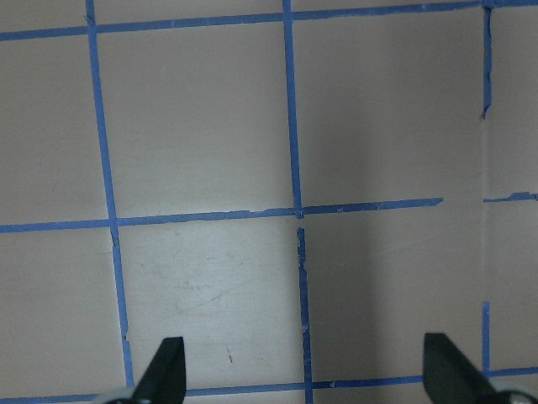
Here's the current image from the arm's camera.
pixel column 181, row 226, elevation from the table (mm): 0
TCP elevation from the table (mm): 346
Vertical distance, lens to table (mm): 498
